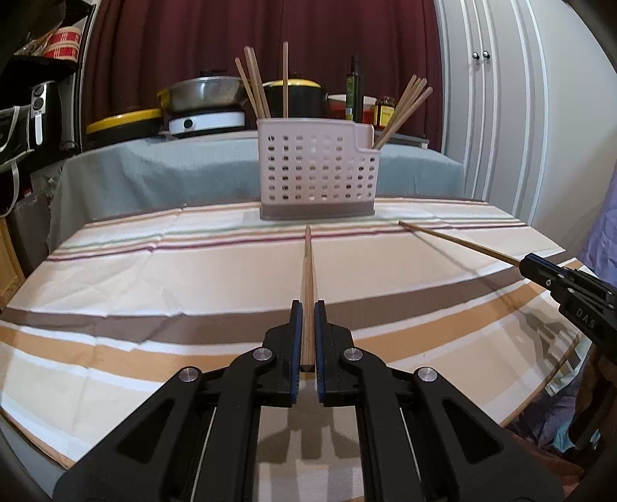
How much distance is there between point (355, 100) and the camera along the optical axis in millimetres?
636

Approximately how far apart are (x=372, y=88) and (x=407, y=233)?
988 mm

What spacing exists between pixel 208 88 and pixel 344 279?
0.622m

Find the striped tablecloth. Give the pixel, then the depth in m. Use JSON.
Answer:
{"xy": [154, 270], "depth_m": 0.220}

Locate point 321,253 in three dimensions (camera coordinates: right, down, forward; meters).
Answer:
(0.014, 0.004, 0.265)

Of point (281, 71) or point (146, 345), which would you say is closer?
point (146, 345)

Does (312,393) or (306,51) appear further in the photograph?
(306,51)

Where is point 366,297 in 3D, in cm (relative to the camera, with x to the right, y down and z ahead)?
(4.9, 4.1, 19.8)

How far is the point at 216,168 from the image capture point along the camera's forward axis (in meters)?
0.511

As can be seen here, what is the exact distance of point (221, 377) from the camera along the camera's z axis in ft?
0.224

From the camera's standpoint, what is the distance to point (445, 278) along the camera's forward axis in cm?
22.2

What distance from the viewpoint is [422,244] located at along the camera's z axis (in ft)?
0.957

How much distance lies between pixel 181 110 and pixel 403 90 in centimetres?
98.4

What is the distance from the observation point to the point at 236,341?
15.1cm

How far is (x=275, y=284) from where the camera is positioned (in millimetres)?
212

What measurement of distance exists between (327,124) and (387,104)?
510 mm

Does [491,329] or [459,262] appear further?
[459,262]

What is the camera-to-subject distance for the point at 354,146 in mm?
316

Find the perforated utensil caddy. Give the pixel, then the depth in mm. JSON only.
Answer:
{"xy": [316, 170], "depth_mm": 324}
